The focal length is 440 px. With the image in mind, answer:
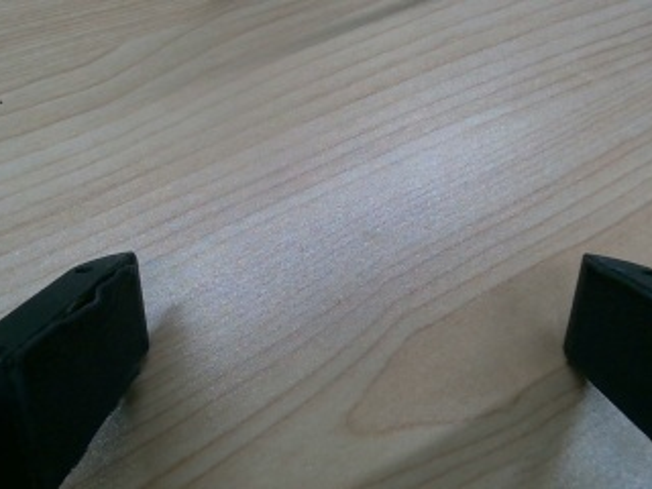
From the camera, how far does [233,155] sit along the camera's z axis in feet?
0.392

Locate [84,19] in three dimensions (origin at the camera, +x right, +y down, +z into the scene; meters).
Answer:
(-0.080, -0.074, 0.142)

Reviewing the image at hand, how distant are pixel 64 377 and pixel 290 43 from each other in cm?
11.6

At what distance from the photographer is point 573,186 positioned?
118mm

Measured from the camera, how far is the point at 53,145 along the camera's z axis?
0.119 m

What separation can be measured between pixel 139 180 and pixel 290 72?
0.181 feet

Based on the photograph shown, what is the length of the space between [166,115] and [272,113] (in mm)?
30

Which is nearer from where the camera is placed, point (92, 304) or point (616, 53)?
point (92, 304)

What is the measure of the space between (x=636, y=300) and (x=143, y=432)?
0.305ft

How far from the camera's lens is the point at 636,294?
7.1 centimetres

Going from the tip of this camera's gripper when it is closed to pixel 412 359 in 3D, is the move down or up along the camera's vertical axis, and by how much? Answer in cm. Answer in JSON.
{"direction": "down", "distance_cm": 1.7}

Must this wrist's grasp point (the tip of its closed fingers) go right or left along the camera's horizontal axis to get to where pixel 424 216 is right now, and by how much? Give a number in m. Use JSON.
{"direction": "right", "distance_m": 0.019}

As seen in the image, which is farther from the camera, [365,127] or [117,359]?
[365,127]

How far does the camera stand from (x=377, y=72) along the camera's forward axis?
0.441 ft

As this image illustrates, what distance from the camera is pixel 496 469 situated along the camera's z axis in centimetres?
8.8

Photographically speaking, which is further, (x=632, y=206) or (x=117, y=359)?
(x=632, y=206)

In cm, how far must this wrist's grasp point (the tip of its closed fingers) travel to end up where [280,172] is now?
3.2

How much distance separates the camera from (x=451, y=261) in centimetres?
10.8

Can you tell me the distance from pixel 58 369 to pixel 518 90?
0.135 meters

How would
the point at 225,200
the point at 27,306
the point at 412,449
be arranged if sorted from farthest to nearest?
the point at 225,200 → the point at 412,449 → the point at 27,306

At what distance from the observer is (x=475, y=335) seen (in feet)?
0.327

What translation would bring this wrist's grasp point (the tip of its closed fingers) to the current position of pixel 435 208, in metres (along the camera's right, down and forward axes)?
(0.022, -0.017, 0.000)

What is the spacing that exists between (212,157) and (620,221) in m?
0.107

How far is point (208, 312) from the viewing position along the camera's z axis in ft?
0.328

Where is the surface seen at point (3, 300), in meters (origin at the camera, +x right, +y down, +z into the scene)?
(-0.075, 0.013, 0.100)

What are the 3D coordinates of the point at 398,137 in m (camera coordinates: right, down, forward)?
(0.020, -0.030, 0.124)

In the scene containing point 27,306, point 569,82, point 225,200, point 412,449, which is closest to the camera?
point 27,306
